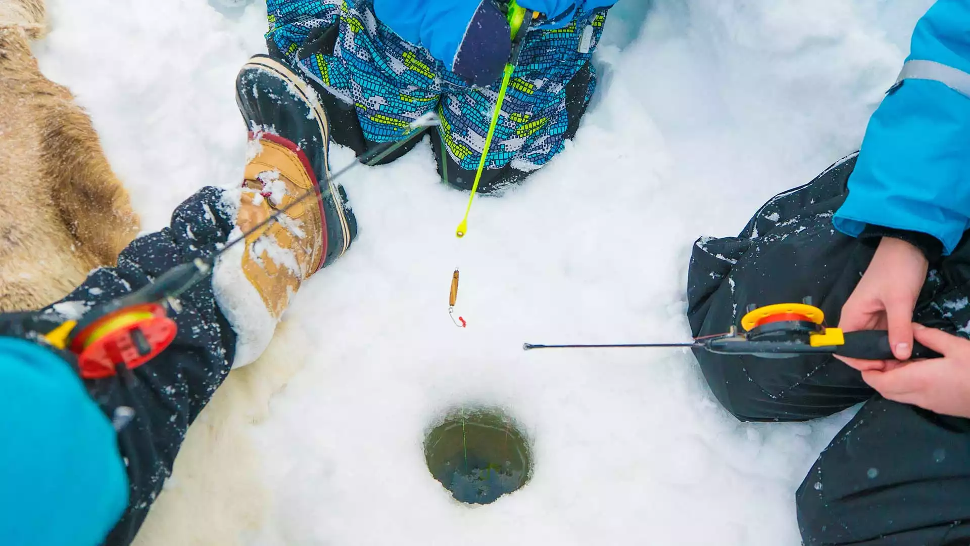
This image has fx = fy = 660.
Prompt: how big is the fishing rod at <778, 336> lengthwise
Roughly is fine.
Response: 0.41 m

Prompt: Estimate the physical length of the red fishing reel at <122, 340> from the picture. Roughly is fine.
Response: 0.09 m

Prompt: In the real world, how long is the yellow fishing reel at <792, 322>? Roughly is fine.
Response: 0.10 m

